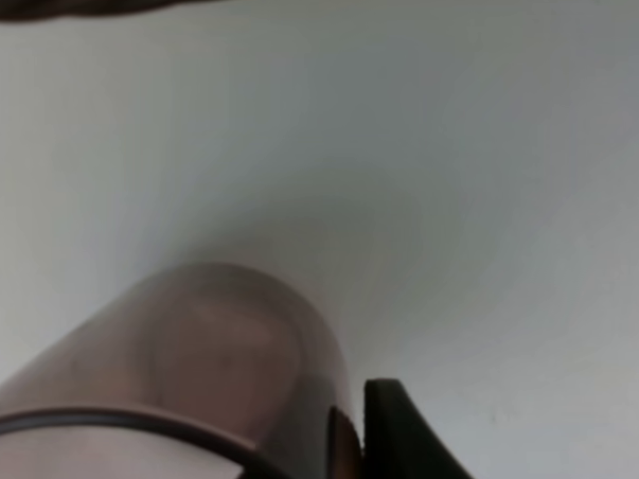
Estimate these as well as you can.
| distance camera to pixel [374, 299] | 16.2 cm |
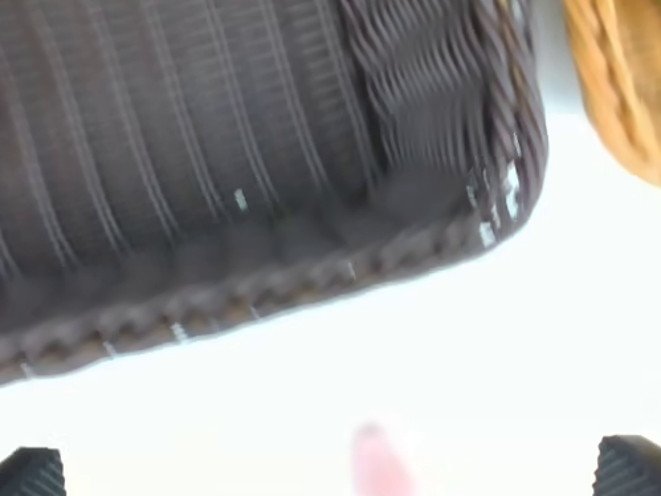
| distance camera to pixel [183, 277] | 23.9 cm |
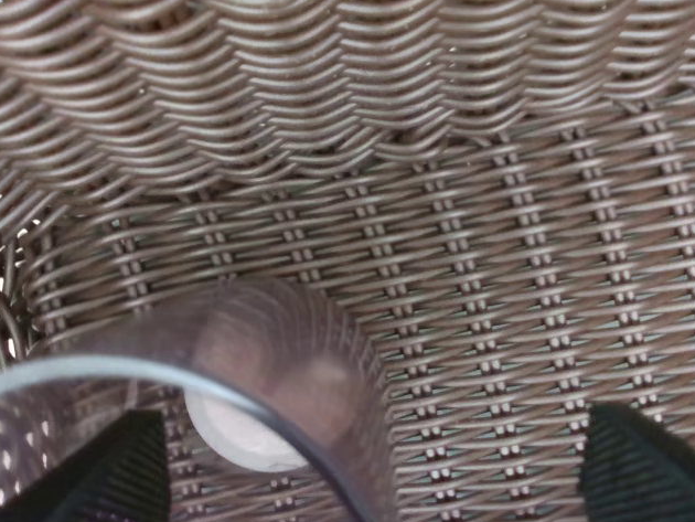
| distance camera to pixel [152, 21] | 11.9 cm |
